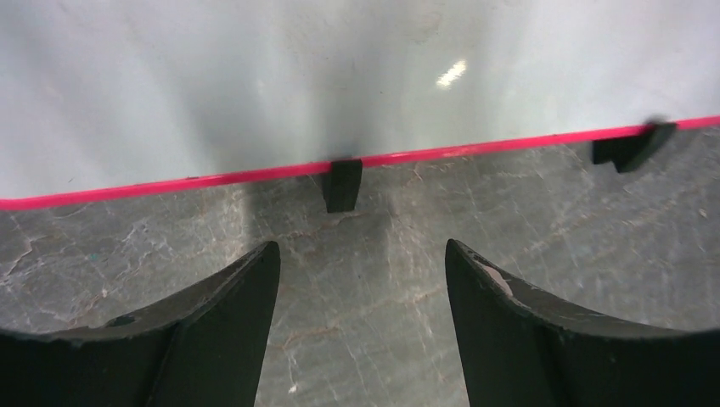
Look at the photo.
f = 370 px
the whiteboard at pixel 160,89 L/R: left
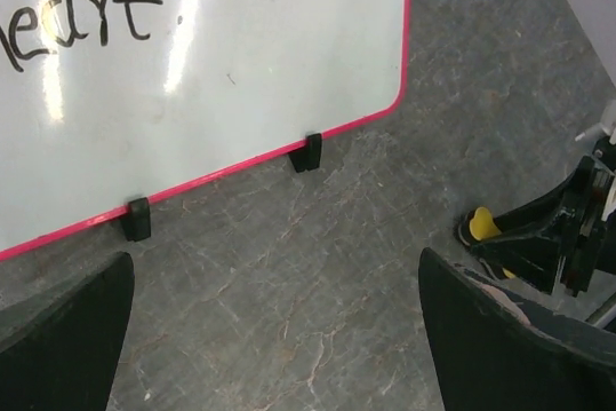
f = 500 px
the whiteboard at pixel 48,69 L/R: left
